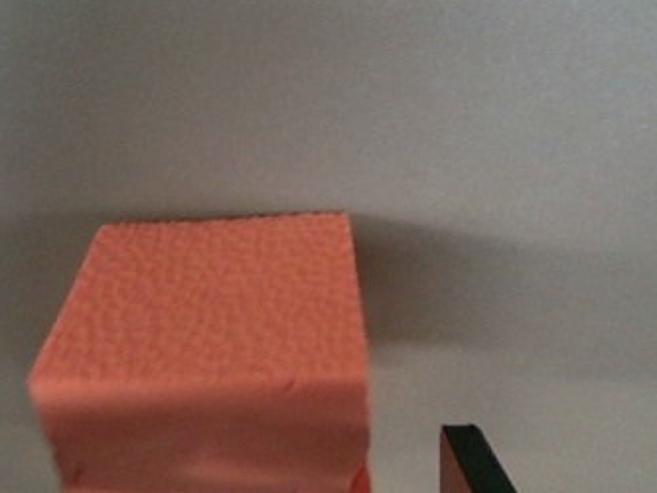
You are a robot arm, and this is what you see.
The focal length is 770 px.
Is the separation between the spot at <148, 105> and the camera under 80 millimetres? no
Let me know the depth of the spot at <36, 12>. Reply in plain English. I'd estimate 154 millimetres.
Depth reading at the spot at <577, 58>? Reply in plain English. About 164 millimetres from the camera.
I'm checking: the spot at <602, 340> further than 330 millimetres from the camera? no
